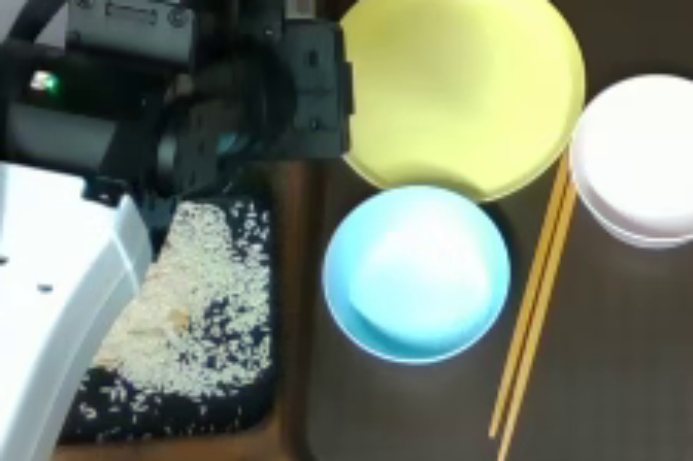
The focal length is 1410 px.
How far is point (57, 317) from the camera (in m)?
0.470
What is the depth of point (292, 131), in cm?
67.6
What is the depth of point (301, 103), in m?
0.672
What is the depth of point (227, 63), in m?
0.616
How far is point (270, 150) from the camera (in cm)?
68.2
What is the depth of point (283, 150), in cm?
68.0
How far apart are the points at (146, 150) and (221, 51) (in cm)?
12.9
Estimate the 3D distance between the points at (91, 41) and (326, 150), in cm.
14.5
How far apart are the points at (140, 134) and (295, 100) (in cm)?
17.8
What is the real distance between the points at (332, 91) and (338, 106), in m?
0.008
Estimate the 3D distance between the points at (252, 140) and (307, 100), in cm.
3.9
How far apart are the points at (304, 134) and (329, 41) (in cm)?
4.6
